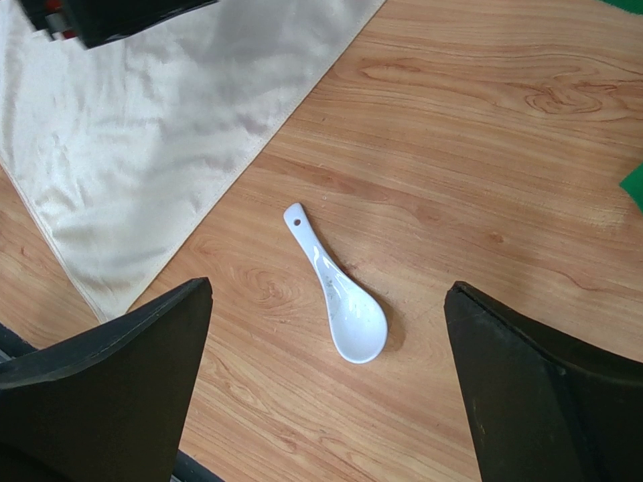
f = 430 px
| nearer the camera, the spot at pixel x=448, y=395 or the napkin at x=125, y=131 | The spot at pixel x=448, y=395 |
| spatial distance the spoon at x=342, y=301 to the spot at pixel x=448, y=395 | 98 millimetres |
| Euclidean the spot at pixel x=337, y=75–the napkin at x=125, y=131 | 234 millimetres |
| farther from viewpoint the spot at pixel x=325, y=329 vs the spot at pixel x=563, y=195 | The spot at pixel x=325, y=329 |
| the spoon at x=342, y=301 depth (from camera) | 323 millimetres |
| range to the spot at pixel x=134, y=427 | 94 millimetres |
| camera range to the spot at pixel x=320, y=105 | 355 millimetres |
| distance camera to the spot at pixel x=374, y=260 | 325 millimetres |
